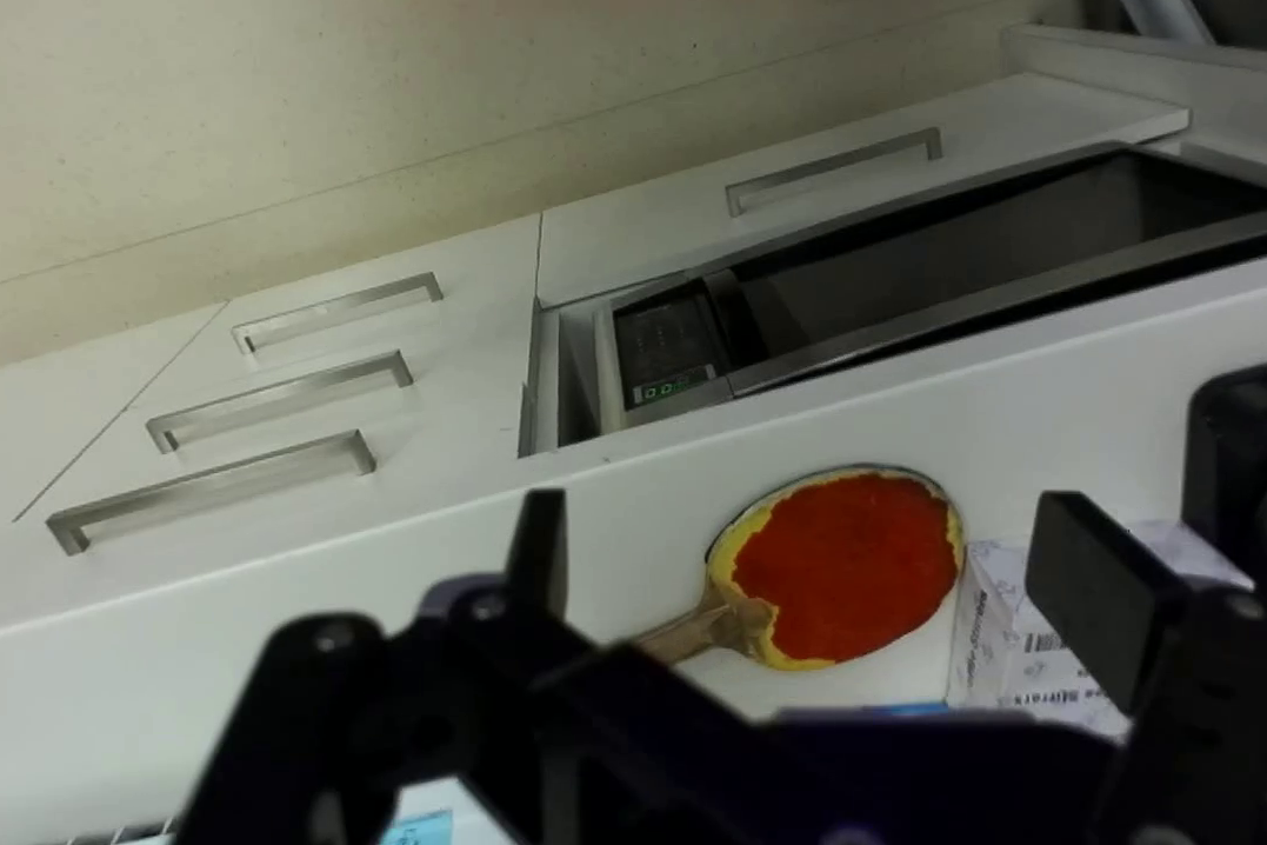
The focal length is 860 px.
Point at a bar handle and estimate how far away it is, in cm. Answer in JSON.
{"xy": [212, 479], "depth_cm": 62.1}
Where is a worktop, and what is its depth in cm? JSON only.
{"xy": [111, 693], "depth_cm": 55.6}
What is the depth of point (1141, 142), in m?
0.864
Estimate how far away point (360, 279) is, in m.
1.116
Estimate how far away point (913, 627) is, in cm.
57.6
